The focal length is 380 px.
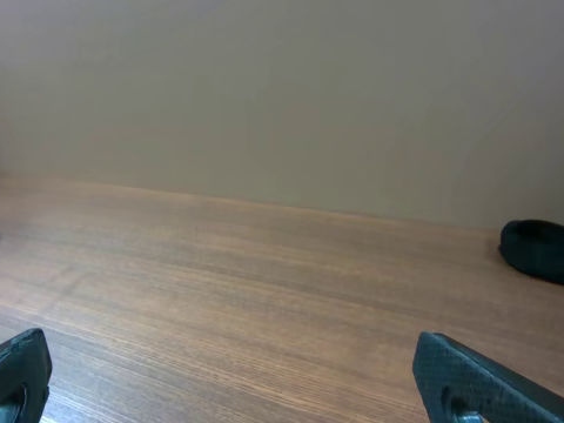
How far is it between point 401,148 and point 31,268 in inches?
21.19

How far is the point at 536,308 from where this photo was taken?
1.393 ft

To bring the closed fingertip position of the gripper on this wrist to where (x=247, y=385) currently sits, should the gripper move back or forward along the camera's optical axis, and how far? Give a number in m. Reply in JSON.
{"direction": "forward", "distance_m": 0.224}

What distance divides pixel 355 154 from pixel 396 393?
359 mm

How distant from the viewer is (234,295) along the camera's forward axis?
431 millimetres

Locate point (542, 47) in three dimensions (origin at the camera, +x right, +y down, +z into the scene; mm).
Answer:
(302, -192, 477)

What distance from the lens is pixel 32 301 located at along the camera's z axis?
1.338ft

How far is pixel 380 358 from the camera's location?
35.3 cm

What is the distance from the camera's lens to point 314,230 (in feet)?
1.897

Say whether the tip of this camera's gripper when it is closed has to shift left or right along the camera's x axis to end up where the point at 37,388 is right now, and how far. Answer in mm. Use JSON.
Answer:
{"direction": "left", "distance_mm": 47}

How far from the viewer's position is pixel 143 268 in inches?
18.82

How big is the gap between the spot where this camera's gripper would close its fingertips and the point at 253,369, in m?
0.262

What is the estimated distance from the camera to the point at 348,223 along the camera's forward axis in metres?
0.604

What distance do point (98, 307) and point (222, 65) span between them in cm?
40.2

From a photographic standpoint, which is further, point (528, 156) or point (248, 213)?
point (248, 213)

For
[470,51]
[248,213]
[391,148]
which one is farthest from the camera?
[248,213]

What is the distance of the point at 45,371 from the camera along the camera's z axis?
87 mm

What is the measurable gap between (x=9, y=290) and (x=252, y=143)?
0.404 metres

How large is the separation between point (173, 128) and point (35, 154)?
377 millimetres

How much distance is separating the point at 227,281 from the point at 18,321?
23.1cm

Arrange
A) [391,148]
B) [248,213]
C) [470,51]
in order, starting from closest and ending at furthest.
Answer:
[470,51] → [391,148] → [248,213]

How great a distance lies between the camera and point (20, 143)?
79.4 centimetres

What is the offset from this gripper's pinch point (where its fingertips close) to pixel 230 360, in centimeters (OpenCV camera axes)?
(-3.6, 10.1, 24.9)

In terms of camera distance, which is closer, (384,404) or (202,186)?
(384,404)

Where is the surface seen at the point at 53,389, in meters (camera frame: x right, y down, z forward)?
(-0.194, 0.152, 0.304)

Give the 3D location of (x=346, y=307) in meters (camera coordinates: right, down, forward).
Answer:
(0.067, 0.103, 0.418)

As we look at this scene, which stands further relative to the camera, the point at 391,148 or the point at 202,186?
the point at 202,186
